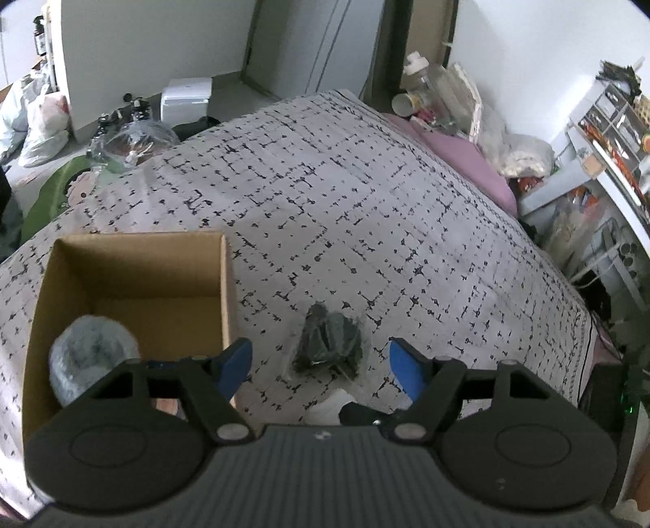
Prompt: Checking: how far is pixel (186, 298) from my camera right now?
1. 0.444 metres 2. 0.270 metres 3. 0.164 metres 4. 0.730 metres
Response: 2. 0.270 metres

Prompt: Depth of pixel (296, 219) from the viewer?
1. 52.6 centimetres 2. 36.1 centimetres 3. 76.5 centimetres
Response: 2. 36.1 centimetres

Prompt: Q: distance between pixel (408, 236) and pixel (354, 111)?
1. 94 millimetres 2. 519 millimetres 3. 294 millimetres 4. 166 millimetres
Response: 3. 294 millimetres

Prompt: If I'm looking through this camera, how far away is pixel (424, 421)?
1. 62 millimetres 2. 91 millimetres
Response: 1. 62 millimetres

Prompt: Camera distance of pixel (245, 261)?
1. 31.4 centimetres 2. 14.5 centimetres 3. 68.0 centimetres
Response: 1. 31.4 centimetres

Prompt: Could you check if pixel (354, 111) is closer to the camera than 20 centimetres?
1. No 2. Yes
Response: 1. No

